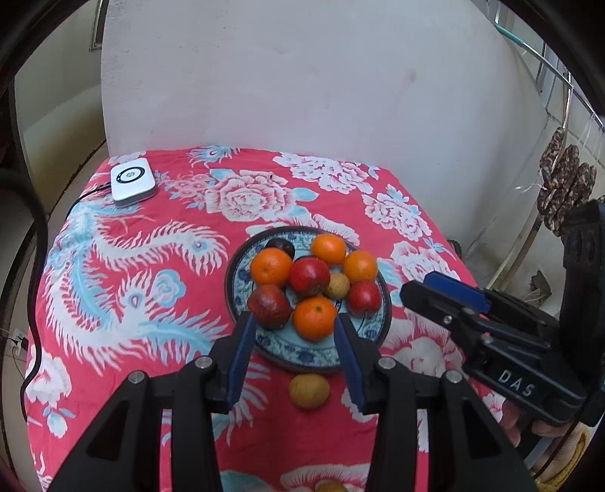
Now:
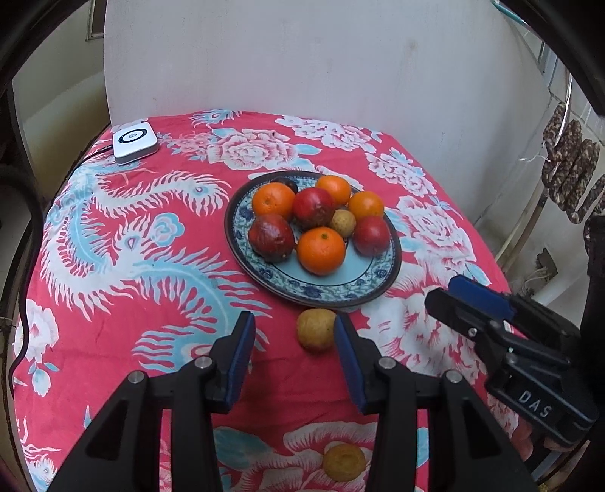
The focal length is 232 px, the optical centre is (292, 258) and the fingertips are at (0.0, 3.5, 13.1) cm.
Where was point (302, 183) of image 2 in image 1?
[299, 239]
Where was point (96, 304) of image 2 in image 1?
[106, 360]
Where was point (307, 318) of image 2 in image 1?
[301, 381]
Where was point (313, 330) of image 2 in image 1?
[306, 392]
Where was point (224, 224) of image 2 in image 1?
[224, 287]
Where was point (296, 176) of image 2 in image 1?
[293, 231]
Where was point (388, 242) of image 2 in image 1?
[380, 303]
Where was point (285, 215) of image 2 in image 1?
[282, 284]
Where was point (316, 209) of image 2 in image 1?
[311, 284]
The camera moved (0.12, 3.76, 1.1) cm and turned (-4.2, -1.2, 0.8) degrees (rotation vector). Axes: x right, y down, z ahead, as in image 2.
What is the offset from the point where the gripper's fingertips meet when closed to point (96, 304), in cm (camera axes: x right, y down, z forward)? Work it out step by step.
In image 1: (106, 360)
Lens distortion: too large to triangulate
Depth ≈ 11.8 cm
Right of the camera ≈ -13.9 cm
Down from the camera ≈ 3.2 cm
From the fingertips = (right, down, depth) - fingertips = (-13.9, 3.2, 11.8) - (0.0, 3.5, 13.1) = (-13.9, -0.3, -1.3) cm
Between the fingers? no
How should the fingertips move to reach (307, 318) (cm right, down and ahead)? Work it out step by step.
In image 1: (301, 381)
Lens distortion: too large to triangulate
Depth ≈ 12.8 cm
Right of the camera = (x - centre x) * depth / focal length = (307 - 292) * 12.8 / 232 = 0.8 cm
Down from the camera = (y - centre y) * depth / focal length = (318 - 258) * 12.8 / 232 = 3.3 cm
From the fingertips = (right, down, depth) - fingertips = (0.8, 3.3, 12.8) - (0.0, 3.5, 13.1) = (0.8, -0.2, -0.3) cm
Between the fingers? yes
